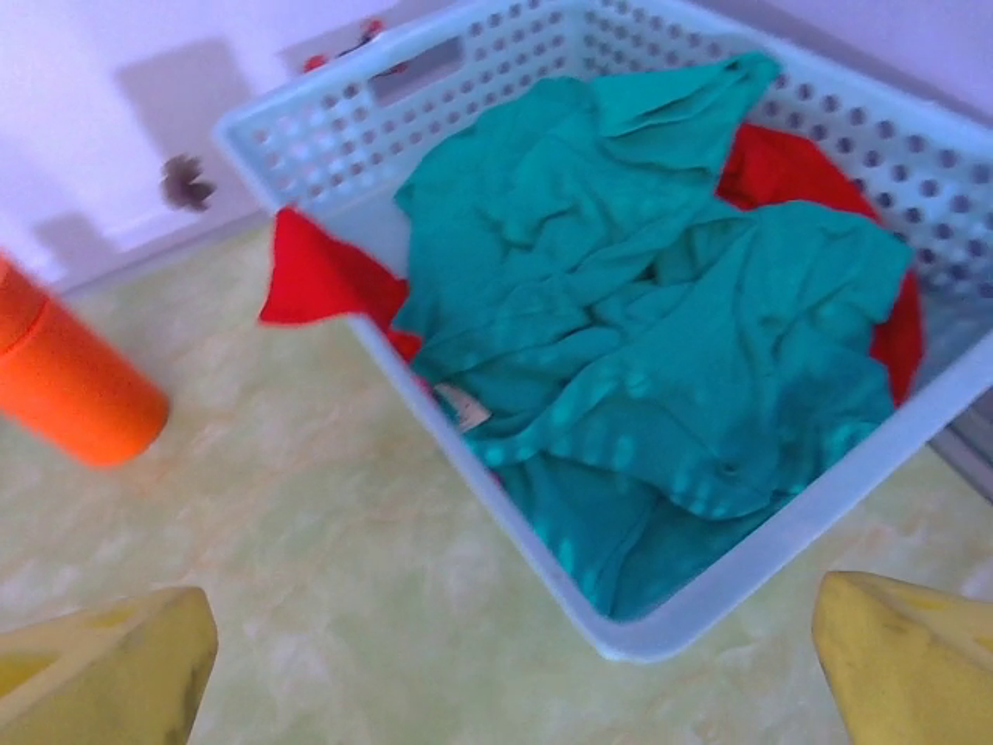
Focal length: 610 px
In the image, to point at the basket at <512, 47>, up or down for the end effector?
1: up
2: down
1
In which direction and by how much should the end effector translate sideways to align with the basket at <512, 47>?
0.6cm right
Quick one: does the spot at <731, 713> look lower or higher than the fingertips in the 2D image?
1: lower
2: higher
1
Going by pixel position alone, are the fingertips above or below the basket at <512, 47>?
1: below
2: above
1
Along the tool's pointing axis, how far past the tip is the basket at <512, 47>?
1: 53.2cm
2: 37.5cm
2
